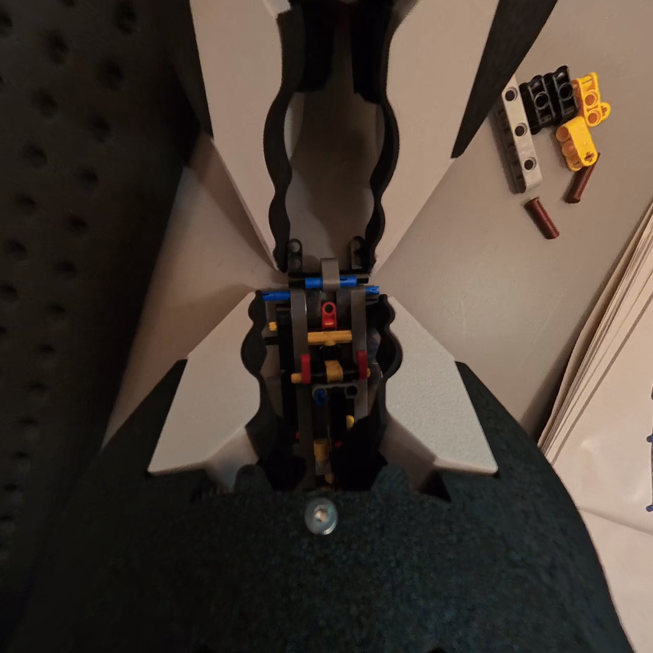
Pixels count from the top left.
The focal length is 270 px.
**Question:** how about the surface at (116, 109), is it farther than 5 centimeters from the camera
Reply YES or NO.
**Answer:** YES

**Question:** If I'm looking through this camera, how far away is the surface at (564, 236)? I need it in cm. Use a full sentence.
**Answer:** The surface at (564, 236) appears at a camera distance of 14.7 centimeters.

**Question:** How far does the camera sit from the surface at (310, 460)? I need it in cm. Use a full sentence.
**Answer:** The distance between the camera and the surface at (310, 460) comes out to 15.1 centimeters.

**Question:** Which is further off, the surface at (428, 247) or the surface at (170, 8)? Use a full sentence.
**Answer:** For the surface at (428, 247) versus the surface at (170, 8), the deeper object is the surface at (428, 247).

**Question:** What's the depth of the surface at (50, 56) in this frame? I need it in cm. Use a full sentence.
**Answer:** From the lens, the surface at (50, 56) is about 11.2 centimeters away.

**Question:** The surface at (310, 460) to the surface at (170, 8), how far? I need it in cm. Use a full sentence.
**Answer:** The straight-line distance between the surface at (310, 460) and the surface at (170, 8) is 17.7 centimeters.

